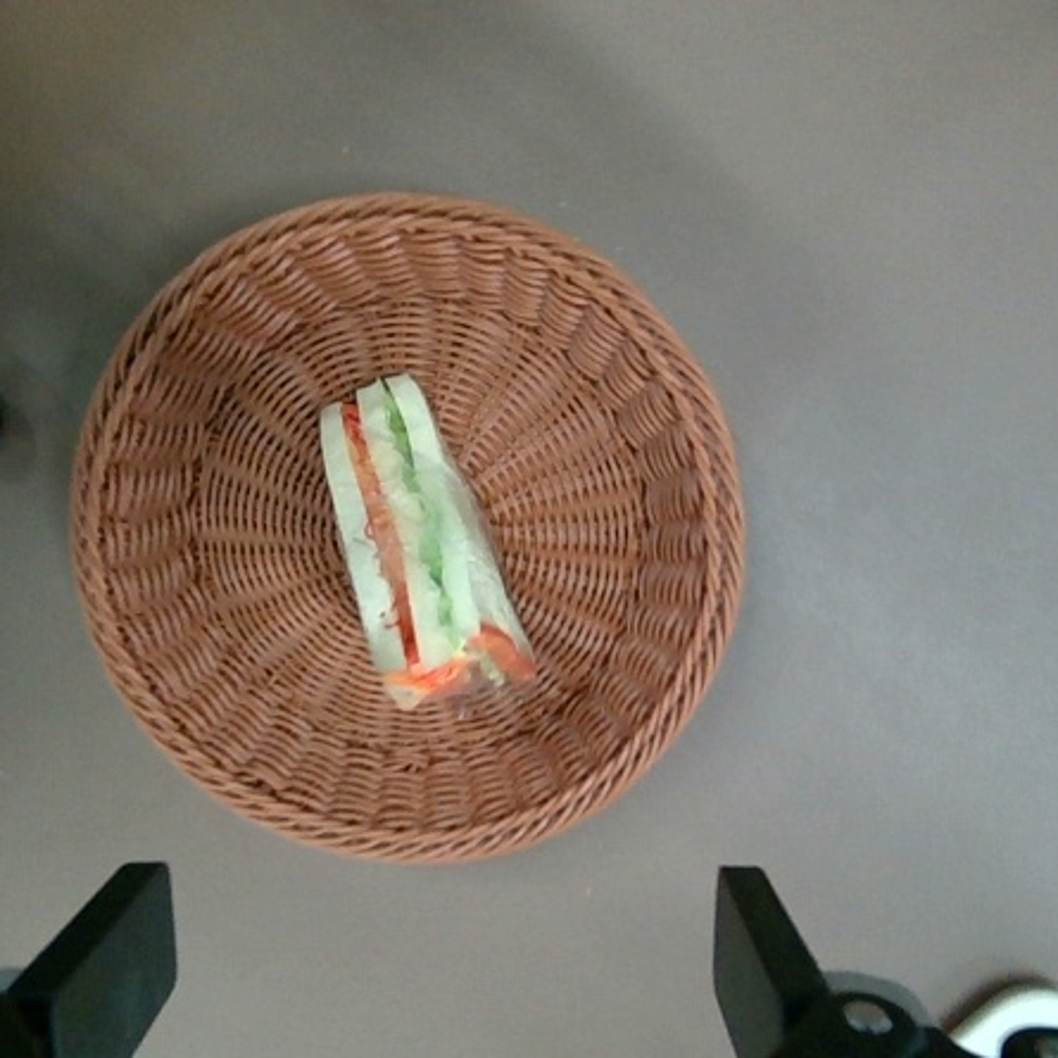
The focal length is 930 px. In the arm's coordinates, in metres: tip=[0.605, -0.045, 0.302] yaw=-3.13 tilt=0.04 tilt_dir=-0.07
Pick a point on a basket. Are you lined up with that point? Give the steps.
Basket: at (208, 357)
Spot straight below the gripper: (506, 634)
Offset right in the picture ≈ -0.137 m
Offset up in the picture ≈ 0.112 m
Picture right, in the arm's axes = (cos(yaw), sin(yaw)) = (cos(-3.13), sin(-3.13)) = (-1.000, -0.012)
Picture up, in the arm's axes = (-sin(yaw), cos(yaw)) = (0.012, -1.000)
Move = offset right × picture right + offset up × picture up = -0.137 × (-1.000, -0.012) + 0.112 × (0.012, -1.000) = (0.138, -0.110) m
New position = tip + move = (0.605, -0.045) + (0.138, -0.110) = (0.743, -0.155) m
Distance to move = √(0.138² + (-0.110)²) = 0.176 m
Lined up (within 0.02 m)? 0.176 ≥ 0.02, so no
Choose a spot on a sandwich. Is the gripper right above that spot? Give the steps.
Sandwich: at (422, 548)
Spot straight below the gripper: (506, 634)
Offset right in the picture ≈ -0.032 m
Offset up in the picture ≈ 0.034 m
Picture right, in the arm's axes = (cos(yaw), sin(yaw)) = (cos(-3.13), sin(-3.13)) = (-1.000, -0.012)
Picture up, in the arm's axes = (-sin(yaw), cos(yaw)) = (0.012, -1.000)
Move = offset right × picture right + offset up × picture up = -0.032 × (-1.000, -0.012) + 0.034 × (0.012, -1.000) = (0.032, -0.034) m
New position = tip + move = (0.605, -0.045) + (0.032, -0.034) = (0.637, -0.079) m
Distance to move = √(0.032² + (-0.034)²) = 0.047 m
Lined up (within 0.02 m)? 0.047 ≥ 0.02, so no
